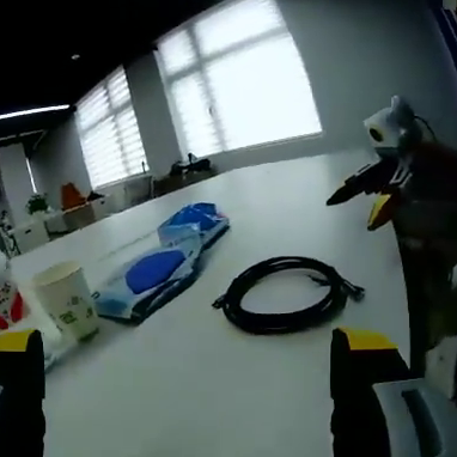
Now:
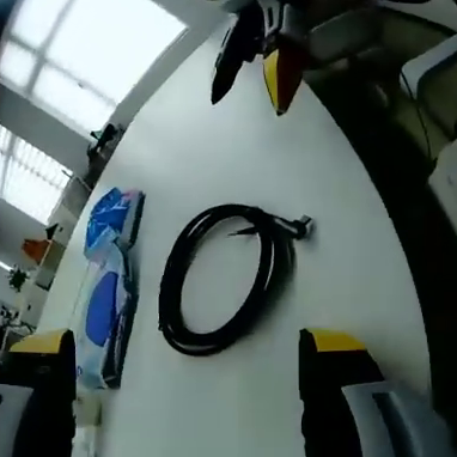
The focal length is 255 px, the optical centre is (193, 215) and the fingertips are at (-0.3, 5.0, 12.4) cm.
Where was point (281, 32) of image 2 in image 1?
[399, 187]
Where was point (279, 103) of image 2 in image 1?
[372, 223]
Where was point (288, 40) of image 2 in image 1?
[400, 194]
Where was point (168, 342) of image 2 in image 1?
[222, 312]
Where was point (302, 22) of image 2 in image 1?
[413, 190]
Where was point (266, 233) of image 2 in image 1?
[333, 287]
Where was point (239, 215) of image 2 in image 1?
[318, 271]
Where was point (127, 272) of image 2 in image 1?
[197, 259]
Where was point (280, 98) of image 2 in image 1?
[374, 222]
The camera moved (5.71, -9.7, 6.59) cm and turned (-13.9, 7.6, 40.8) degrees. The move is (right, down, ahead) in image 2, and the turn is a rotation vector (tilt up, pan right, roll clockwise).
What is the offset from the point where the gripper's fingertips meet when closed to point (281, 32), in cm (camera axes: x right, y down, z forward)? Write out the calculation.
Same point in image 1: (399, 187)
Lens distortion: too large to triangulate
Depth ≈ 15.6 cm
Right of the camera ≈ 7.1 cm
Down from the camera ≈ -14.6 cm
Offset = (right, down, depth) - fingertips = (7.1, -14.6, 15.6) - (-0.3, 5.0, 12.4) = (7.4, -19.6, 3.2) cm
If I closed now, would that point be between the fingertips? no
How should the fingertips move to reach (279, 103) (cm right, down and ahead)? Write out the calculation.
Same point in image 1: (372, 223)
Lens distortion: too large to triangulate
Depth ≈ 16.8 cm
Right of the camera ≈ 6.4 cm
Down from the camera ≈ -8.3 cm
Offset = (right, down, depth) - fingertips = (6.4, -8.3, 16.8) - (-0.3, 5.0, 12.4) = (6.7, -13.3, 4.4) cm
If I closed now, would that point be between the fingertips? no
